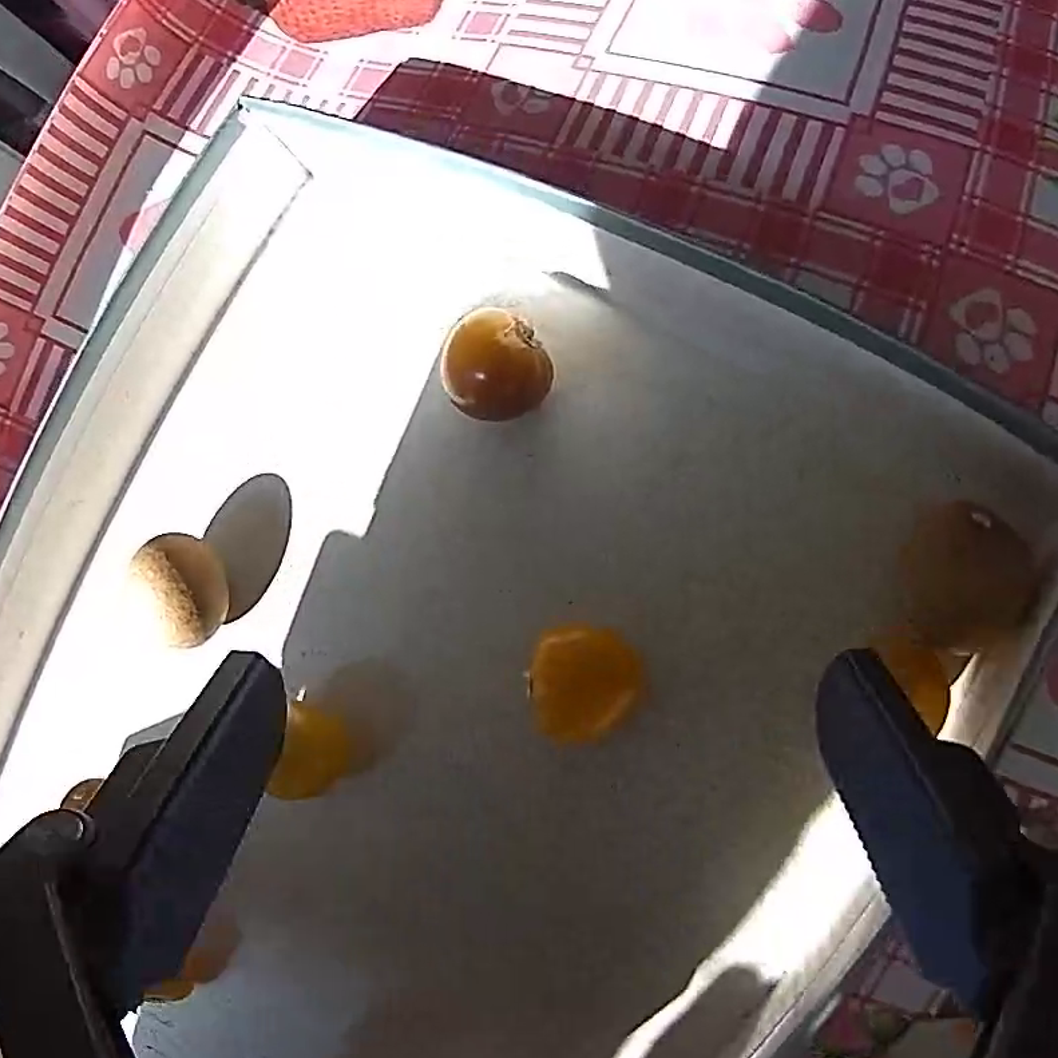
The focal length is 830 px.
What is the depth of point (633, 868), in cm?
14.6
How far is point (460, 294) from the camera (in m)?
0.188
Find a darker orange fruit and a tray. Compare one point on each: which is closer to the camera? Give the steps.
Darker orange fruit: pixel (495, 364), depth ≈ 16.1 cm
Tray: pixel (194, 230), depth ≈ 19.1 cm
Comparison: 16.1 < 19.1
Closer: darker orange fruit
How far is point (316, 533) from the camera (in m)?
0.184
